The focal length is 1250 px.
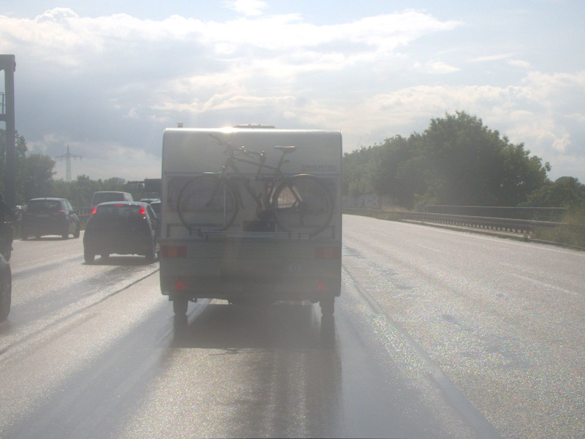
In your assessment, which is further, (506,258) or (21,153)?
(21,153)

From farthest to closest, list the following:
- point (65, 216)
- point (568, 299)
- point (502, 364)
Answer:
point (65, 216) > point (568, 299) > point (502, 364)

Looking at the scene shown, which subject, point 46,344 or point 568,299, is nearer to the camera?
point 46,344

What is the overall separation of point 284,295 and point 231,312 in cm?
269

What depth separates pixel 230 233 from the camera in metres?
14.1

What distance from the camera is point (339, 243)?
570 inches

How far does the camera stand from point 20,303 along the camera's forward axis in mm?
17909

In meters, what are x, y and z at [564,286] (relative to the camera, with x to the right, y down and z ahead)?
(4.88, 1.19, 22.46)

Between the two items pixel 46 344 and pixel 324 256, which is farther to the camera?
pixel 324 256

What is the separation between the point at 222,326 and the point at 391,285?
8.48 metres

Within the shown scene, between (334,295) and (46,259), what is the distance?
685 inches

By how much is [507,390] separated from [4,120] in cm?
4892

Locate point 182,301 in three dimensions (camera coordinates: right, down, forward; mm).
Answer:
(-1301, 959, 14830)

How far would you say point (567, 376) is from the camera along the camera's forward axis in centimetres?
1083

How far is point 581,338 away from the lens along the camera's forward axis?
13.7m

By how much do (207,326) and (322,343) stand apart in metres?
1.54

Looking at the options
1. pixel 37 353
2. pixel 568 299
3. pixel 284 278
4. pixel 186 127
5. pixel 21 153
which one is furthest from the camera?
pixel 21 153

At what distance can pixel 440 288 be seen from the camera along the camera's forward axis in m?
21.6

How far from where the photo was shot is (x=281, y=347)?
573 inches

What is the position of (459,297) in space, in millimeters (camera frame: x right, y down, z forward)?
(2652, 1229, 19858)

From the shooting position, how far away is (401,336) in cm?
1401

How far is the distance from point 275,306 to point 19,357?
3821 mm

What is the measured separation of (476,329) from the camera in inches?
579
